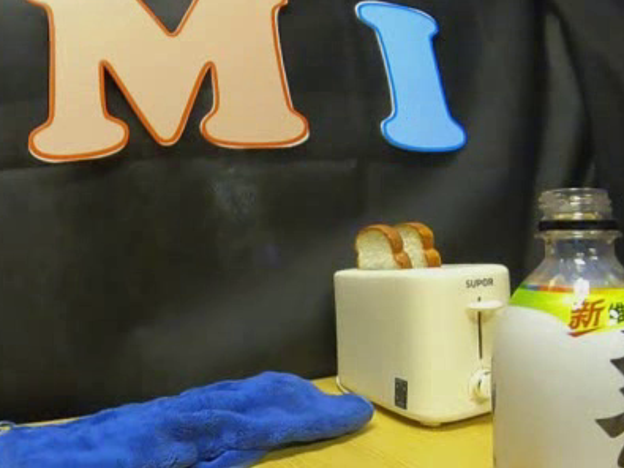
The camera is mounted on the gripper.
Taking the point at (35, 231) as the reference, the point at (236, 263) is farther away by 0.105 m.
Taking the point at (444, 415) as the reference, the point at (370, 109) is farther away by 0.304 m.
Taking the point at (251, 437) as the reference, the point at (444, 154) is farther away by 0.413 m.
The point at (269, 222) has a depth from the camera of 0.637 m.
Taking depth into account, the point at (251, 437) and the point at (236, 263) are 0.287 m apart.
